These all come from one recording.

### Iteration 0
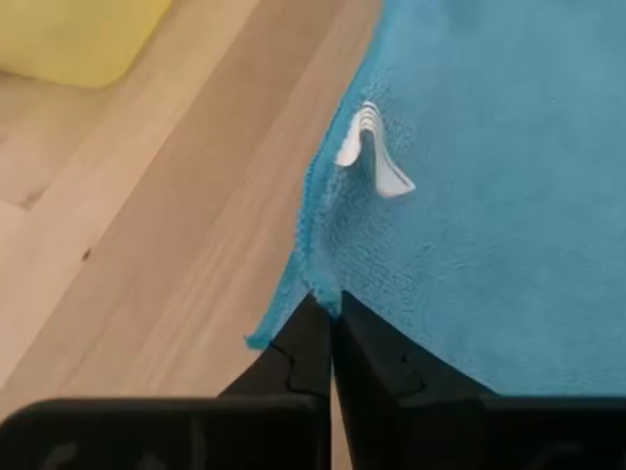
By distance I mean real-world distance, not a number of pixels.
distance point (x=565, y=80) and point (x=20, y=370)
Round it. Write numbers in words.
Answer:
Twenty-five centimetres.
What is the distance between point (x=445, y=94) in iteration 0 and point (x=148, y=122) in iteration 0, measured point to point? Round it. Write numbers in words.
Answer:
Fourteen centimetres.
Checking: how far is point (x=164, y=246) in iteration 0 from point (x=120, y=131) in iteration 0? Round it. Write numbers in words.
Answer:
Eight centimetres.

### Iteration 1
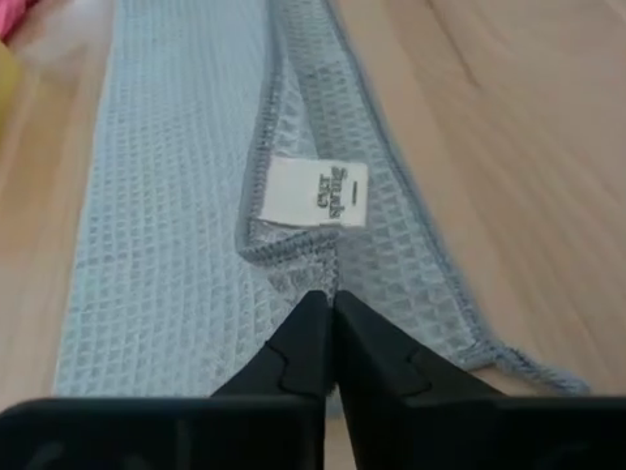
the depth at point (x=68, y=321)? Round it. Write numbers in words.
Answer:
Twenty centimetres.
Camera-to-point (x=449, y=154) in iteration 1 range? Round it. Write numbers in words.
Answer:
Twenty centimetres.
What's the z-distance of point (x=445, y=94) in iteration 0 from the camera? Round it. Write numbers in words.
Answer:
Seventeen centimetres.

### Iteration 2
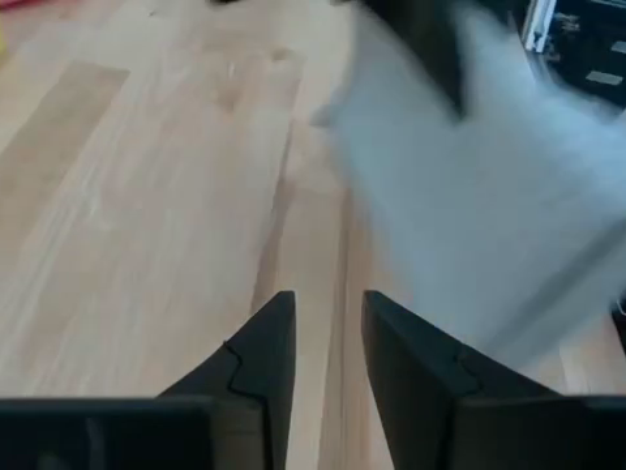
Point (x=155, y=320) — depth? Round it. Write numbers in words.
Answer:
Twenty-three centimetres.
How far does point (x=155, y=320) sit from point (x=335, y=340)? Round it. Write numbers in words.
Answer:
Ten centimetres.
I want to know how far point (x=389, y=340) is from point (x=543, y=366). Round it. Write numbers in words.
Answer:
Twenty-two centimetres.
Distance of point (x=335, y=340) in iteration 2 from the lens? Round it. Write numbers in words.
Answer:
Twenty-four centimetres.
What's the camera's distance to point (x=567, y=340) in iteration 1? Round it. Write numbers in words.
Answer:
Fourteen centimetres.
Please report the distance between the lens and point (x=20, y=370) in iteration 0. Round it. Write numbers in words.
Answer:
Seventeen centimetres.
